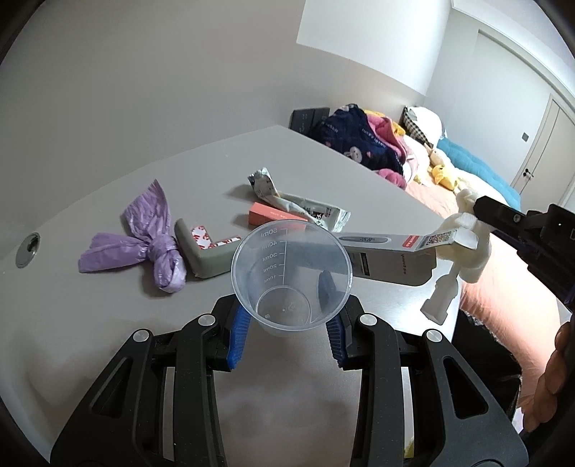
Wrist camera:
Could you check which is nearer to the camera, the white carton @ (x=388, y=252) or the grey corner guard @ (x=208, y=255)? It's the white carton.
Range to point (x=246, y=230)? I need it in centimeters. About 25.3 centimeters from the camera.
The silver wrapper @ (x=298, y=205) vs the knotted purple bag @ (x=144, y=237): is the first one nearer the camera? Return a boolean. false
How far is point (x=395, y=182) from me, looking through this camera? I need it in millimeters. I'd estimate 473 millimeters.
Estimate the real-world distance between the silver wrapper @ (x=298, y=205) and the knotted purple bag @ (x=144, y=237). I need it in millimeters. About 191 millimeters apart.
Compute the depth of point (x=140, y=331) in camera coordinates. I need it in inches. About 2.5 inches from the camera.
